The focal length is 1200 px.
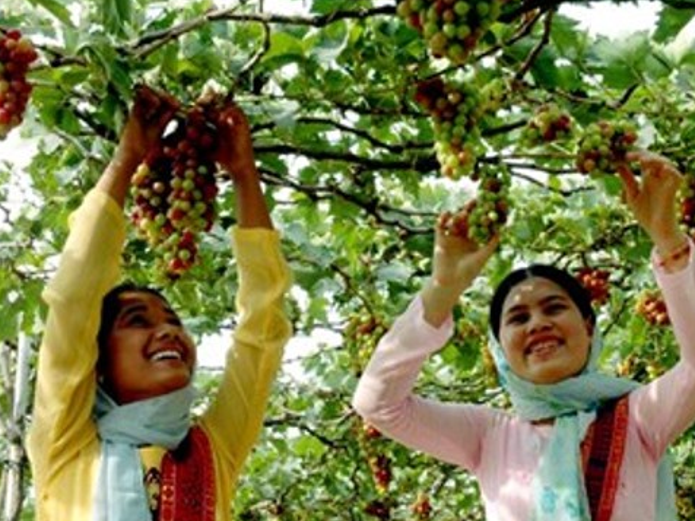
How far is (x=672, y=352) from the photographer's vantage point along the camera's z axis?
22.0ft

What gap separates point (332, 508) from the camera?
30.9 feet

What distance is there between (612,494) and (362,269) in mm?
2466

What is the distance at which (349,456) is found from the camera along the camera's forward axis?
800cm

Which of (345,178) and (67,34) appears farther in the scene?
(345,178)

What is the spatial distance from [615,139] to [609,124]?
0.04 metres

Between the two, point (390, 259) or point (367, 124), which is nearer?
point (367, 124)

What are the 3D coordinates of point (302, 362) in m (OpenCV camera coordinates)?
(-0.27, 0.61, 7.18)

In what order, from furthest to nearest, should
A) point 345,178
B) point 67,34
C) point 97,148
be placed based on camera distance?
point 345,178 → point 97,148 → point 67,34

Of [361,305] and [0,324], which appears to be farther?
[361,305]

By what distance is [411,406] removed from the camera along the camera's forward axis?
2827 mm

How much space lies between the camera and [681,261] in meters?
2.66

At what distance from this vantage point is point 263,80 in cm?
329

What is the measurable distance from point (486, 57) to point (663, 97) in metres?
0.77

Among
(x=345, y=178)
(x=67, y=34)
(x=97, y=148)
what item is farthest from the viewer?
(x=345, y=178)

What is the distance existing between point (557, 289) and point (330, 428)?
4.70 m

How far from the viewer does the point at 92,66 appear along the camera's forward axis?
2683mm

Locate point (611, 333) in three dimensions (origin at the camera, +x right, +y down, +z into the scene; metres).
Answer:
(1.51, 0.42, 6.91)

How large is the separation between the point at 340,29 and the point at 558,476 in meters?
1.31

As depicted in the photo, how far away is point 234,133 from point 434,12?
752 mm

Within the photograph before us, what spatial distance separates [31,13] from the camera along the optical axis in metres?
2.96

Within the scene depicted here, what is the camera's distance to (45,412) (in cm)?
254

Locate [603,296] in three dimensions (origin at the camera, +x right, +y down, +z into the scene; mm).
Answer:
(1085, 155, 5095)
